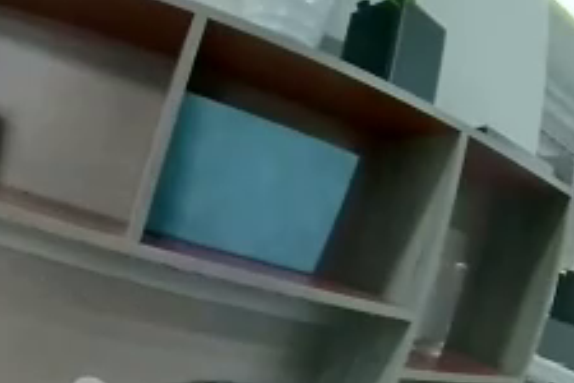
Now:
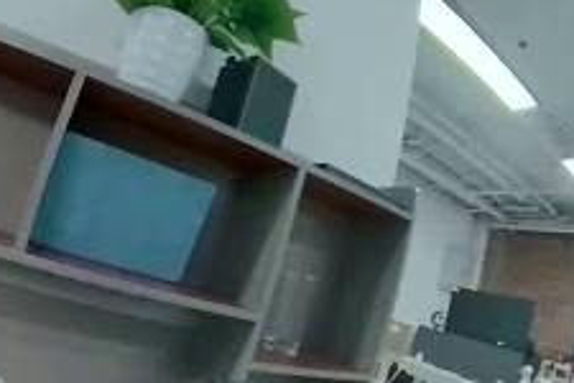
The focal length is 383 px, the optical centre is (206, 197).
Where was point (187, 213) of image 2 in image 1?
[325, 190]
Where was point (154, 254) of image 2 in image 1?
[288, 240]
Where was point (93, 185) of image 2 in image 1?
[216, 157]
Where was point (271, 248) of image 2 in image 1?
[427, 231]
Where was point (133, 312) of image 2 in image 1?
[259, 307]
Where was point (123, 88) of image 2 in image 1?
[253, 32]
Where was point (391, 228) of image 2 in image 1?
[548, 206]
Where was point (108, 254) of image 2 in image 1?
[234, 240]
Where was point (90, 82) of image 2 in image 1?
[213, 27]
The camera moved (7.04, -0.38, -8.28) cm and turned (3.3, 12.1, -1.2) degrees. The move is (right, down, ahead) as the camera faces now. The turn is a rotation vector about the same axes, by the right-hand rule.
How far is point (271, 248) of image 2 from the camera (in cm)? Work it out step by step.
In image 1: (427, 231)
Lens distortion: too large to triangulate
Estimated depth ≈ 50.8 cm
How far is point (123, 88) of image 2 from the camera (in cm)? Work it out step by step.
In image 1: (253, 32)
Lens distortion: too large to triangulate
Estimated depth ≈ 41.3 cm
